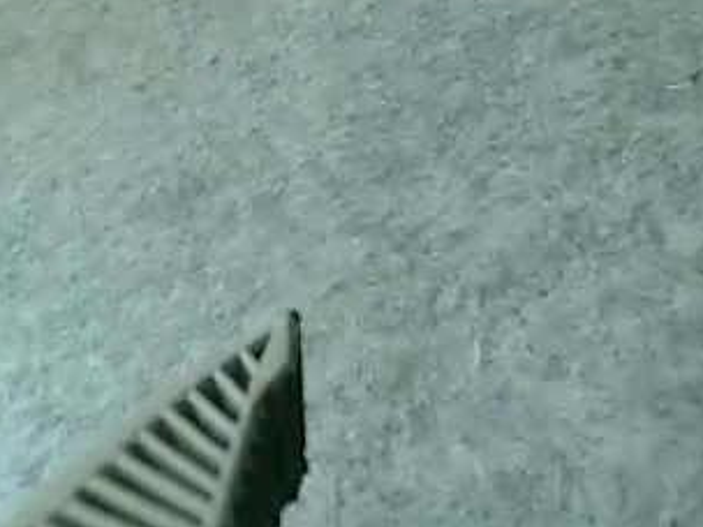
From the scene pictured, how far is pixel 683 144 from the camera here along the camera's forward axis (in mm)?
261

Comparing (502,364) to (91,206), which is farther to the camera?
(91,206)

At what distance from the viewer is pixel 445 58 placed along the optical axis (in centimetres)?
31.4

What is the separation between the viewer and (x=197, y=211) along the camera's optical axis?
0.328m

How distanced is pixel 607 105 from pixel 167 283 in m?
0.139

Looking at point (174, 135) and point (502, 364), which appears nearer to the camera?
point (502, 364)

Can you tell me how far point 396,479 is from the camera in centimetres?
25.3

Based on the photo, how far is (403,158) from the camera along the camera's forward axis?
30.1 centimetres

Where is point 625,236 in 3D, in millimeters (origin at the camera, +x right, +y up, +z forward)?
(68, 6, 256)

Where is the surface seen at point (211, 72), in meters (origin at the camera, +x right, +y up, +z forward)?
(-0.049, 0.066, 0.361)

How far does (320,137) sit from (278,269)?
0.046 meters

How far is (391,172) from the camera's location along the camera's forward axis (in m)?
0.300

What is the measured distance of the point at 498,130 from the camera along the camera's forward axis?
11.42 inches

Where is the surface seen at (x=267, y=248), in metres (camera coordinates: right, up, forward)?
(-0.025, 0.004, 0.307)

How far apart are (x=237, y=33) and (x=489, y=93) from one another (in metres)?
0.109

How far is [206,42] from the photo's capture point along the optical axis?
0.372 m

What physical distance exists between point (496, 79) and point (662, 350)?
0.331 ft

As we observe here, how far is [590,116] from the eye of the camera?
0.279 m

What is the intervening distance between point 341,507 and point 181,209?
0.118 meters

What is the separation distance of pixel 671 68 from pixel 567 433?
10.4 centimetres
